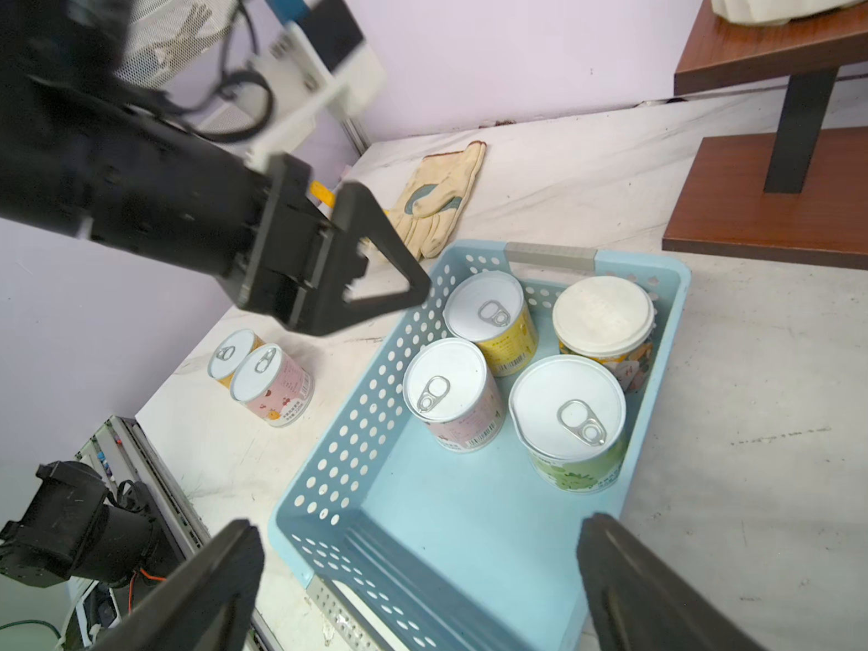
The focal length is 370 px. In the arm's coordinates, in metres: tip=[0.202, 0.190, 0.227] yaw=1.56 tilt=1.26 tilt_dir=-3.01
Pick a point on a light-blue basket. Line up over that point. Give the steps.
Light-blue basket: pixel (351, 437)
Spot straight below the gripper: (558, 639)
Error right in the picture ≈ -0.134 m
Error up in the picture ≈ 0.130 m
Picture right, in the arm's axes = (cos(yaw), sin(yaw)) = (cos(1.56), sin(1.56)) = (0.011, 1.000)
Picture up, in the arm's axes = (-sin(yaw), cos(yaw)) = (-1.000, 0.011)
Move = error right × picture right + error up × picture up = -0.134 × (0.011, 1.000) + 0.130 × (-1.000, 0.011) = (-0.131, -0.133) m
New position = tip + move = (0.202, 0.190) + (-0.131, -0.133) = (0.071, 0.057) m
Length of the move = √((-0.131)² + (-0.133)²) = 0.187 m
Already lined up (within 0.02 m)? 0.187 ≥ 0.02, so no
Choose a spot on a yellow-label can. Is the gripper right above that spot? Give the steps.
Yellow-label can: pixel (486, 313)
Spot straight below the gripper: (558, 639)
Error right in the picture ≈ 0.000 m
Error up in the picture ≈ 0.212 m
Picture right, in the arm's axes = (cos(yaw), sin(yaw)) = (cos(1.56), sin(1.56)) = (0.011, 1.000)
Picture up, in the arm's axes = (-sin(yaw), cos(yaw)) = (-1.000, 0.011)
Move = error right × picture right + error up × picture up = 0.000 × (0.011, 1.000) + 0.212 × (-1.000, 0.011) = (-0.212, 0.002) m
New position = tip + move = (0.202, 0.190) + (-0.212, 0.002) = (-0.010, 0.192) m
Length of the move = √((-0.212)² + 0.002²) = 0.212 m
Lined up (within 0.02 m)? 0.212 ≥ 0.02, so no
